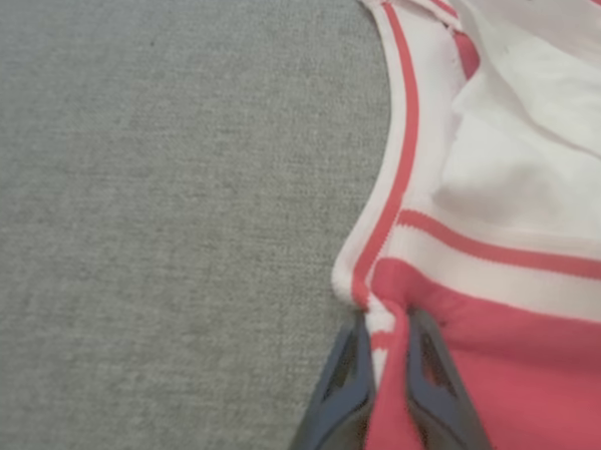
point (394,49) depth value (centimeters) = 15.7
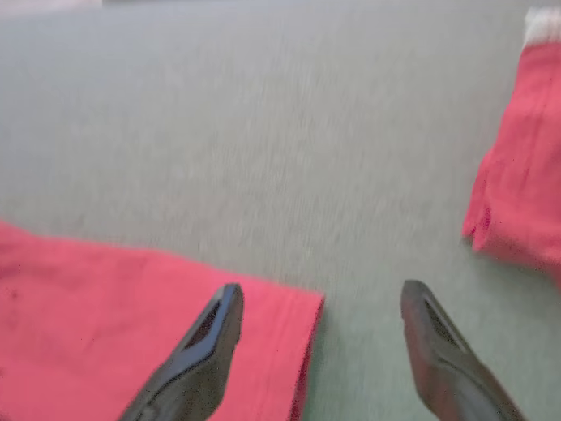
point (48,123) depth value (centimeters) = 33.6
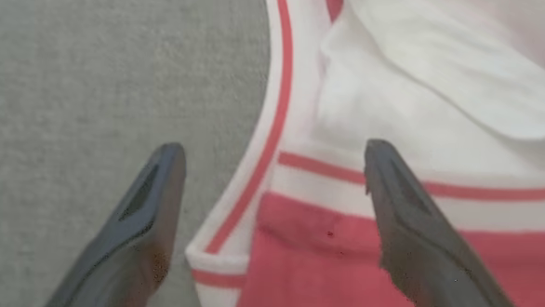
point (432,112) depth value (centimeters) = 14.6
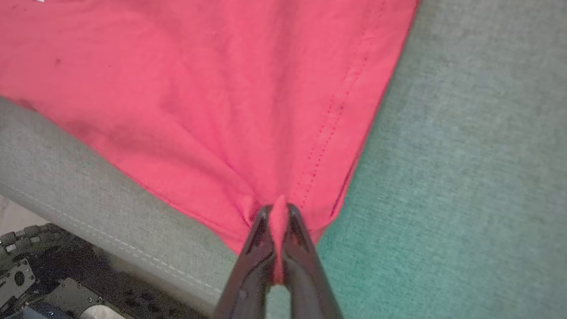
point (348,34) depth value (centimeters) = 14.2
